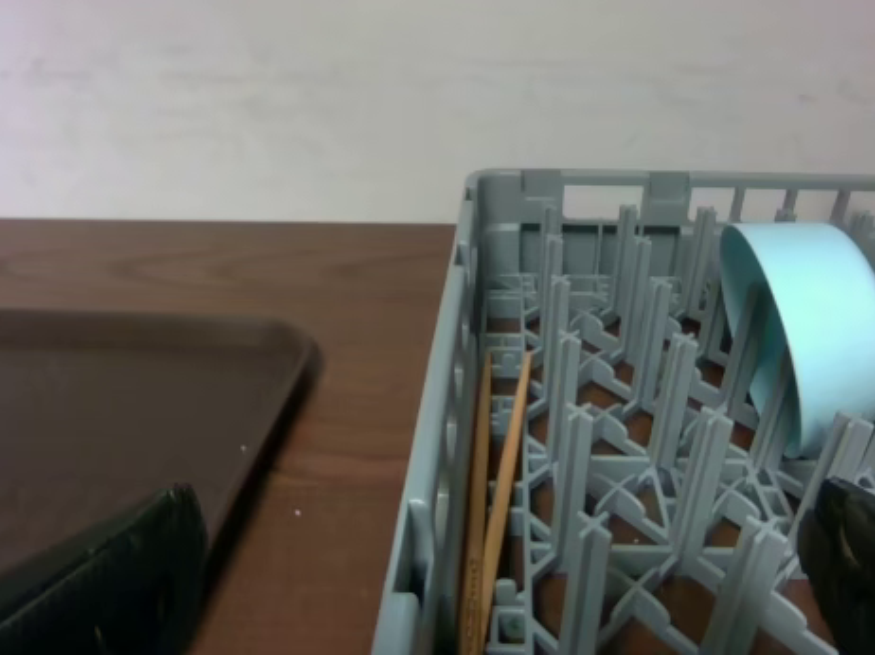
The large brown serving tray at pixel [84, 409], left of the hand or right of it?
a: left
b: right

a

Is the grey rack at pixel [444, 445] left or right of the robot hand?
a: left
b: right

a

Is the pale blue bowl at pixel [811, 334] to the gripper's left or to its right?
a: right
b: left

a

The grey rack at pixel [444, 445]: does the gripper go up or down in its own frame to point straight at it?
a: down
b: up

a

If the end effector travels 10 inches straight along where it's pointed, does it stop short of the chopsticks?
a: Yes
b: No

b

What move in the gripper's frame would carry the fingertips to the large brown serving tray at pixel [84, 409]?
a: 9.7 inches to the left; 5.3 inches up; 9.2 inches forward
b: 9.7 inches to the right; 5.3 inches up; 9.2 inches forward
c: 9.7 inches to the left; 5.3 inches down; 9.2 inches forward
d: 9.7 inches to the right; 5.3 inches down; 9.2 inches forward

c

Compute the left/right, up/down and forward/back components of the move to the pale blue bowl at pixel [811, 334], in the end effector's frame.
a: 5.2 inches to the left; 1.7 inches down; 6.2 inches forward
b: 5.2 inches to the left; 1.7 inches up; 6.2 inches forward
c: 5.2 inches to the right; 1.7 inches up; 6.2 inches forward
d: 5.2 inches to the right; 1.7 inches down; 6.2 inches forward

d

